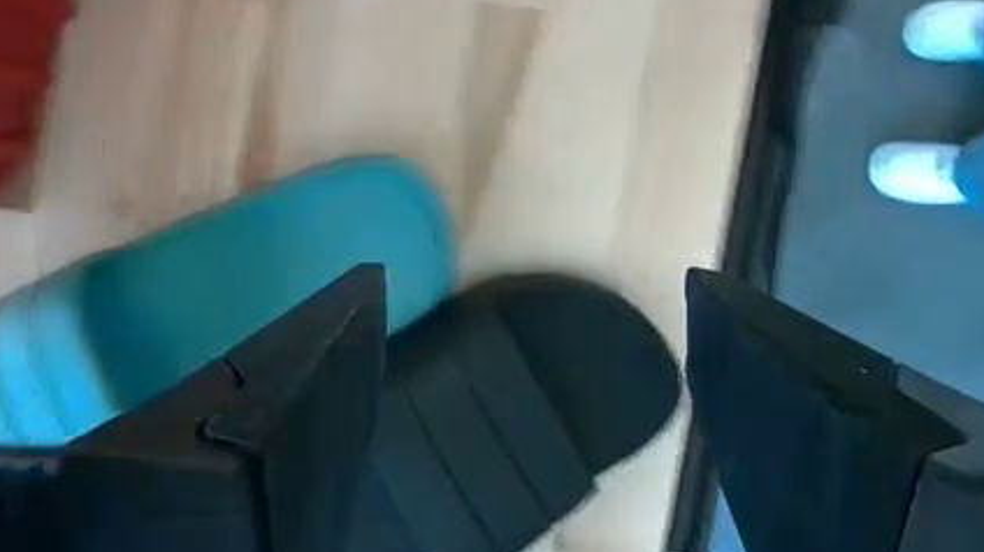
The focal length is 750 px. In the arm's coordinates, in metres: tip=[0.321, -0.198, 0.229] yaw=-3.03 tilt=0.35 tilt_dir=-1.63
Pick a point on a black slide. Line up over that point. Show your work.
Black slide: pixel (521, 411)
Where the gripper would land: (471, 212)
Error right in the image ≈ 0.018 m
Error up in the image ≈ -0.081 m
Image right, in the arm's axes = (cos(yaw), sin(yaw)) = (cos(-3.03), sin(-3.03)) = (-0.994, -0.111)
Image up, in the arm's axes = (-sin(yaw), cos(yaw)) = (0.111, -0.994)
Move = error right · image right + error up · image up = 0.018 · (-0.994, -0.111) + (-0.081) · (0.111, -0.994) = (-0.027, 0.079) m
Goal = tip + move = (0.321, -0.198) + (-0.027, 0.079) = (0.294, -0.119) m
Length of the move = √((-0.027)² + 0.079²) = 0.083 m
Lined up before moving (within 0.02 m)? 0.083 ≥ 0.02, so no
